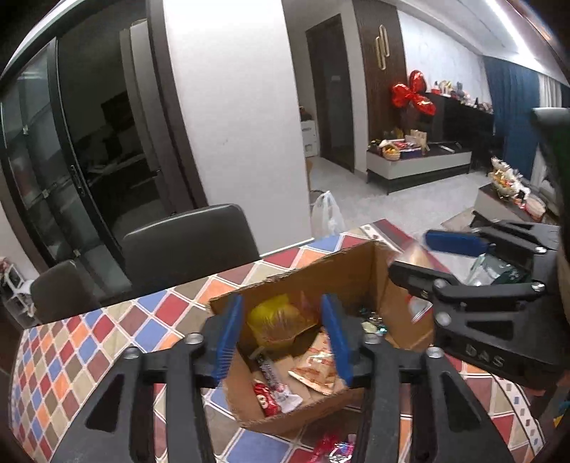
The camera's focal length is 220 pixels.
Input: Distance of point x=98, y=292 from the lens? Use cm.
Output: Looking through the camera, point x=98, y=292 is about 128 cm away.
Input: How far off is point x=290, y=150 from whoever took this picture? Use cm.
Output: From the lens, point x=290, y=150 is about 114 cm away.
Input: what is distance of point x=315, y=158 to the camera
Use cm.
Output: Point x=315, y=158 is at a depth of 322 cm.
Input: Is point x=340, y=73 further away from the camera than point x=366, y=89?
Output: Yes.
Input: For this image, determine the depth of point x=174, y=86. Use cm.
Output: Looking through the camera, point x=174, y=86 is about 74 cm away.
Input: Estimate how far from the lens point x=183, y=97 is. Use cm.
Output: In this image, the depth of point x=183, y=97 is roughly 80 cm.
